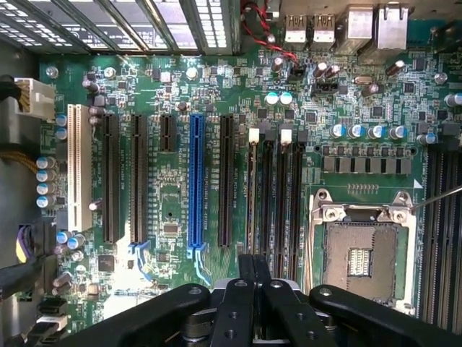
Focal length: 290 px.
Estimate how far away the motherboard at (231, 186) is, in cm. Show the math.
Physical size ≈ 27.0 cm
Edges: (44, 194), (426, 179)
Size in pixels = √((426 - 44)² + (194 - 179)²) = 382 px
Depth = focal length × physical size / size in pixels = 290 × 27.0 / 382 = 20.5 cm
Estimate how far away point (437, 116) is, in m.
0.194
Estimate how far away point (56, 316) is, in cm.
20.6
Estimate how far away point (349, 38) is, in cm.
16.8
